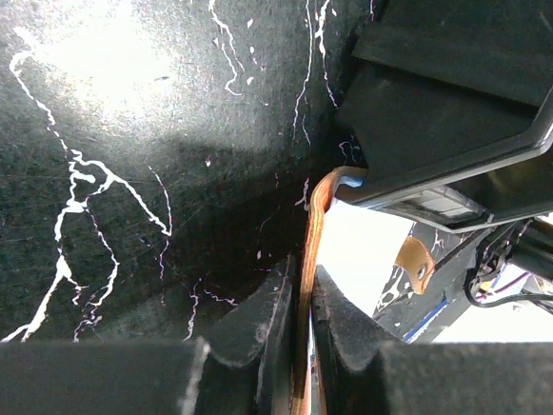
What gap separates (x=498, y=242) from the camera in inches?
16.70

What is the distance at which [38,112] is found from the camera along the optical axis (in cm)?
9.8

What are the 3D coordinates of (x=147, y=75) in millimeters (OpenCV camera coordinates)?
(-34, -34, 111)

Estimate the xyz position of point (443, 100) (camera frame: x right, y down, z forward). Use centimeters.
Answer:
(5.5, -3.5, 13.3)

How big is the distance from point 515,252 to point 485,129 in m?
0.41

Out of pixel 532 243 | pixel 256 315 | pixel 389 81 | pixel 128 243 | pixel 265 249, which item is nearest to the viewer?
pixel 256 315

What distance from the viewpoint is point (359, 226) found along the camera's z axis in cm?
20.4

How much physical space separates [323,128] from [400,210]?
46 millimetres

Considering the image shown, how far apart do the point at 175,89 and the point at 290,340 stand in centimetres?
7.7

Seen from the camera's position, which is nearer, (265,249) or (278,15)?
(278,15)

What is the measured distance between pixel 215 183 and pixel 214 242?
0.02 metres

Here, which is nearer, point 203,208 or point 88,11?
point 88,11

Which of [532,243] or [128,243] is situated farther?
[532,243]

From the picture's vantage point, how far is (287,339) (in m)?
0.11

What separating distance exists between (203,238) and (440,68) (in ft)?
0.33

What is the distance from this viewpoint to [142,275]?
137 millimetres

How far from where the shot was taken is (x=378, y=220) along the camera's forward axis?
21.1 centimetres

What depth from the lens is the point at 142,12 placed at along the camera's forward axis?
0.340 feet

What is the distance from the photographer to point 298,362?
0.12 m

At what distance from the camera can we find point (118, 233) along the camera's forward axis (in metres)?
0.12

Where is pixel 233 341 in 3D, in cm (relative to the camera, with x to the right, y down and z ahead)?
(-0.8, 2.5, 7.7)

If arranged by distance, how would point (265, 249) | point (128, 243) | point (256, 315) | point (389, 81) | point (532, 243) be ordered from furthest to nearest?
point (532, 243)
point (265, 249)
point (389, 81)
point (128, 243)
point (256, 315)

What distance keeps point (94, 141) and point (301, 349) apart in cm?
8.1
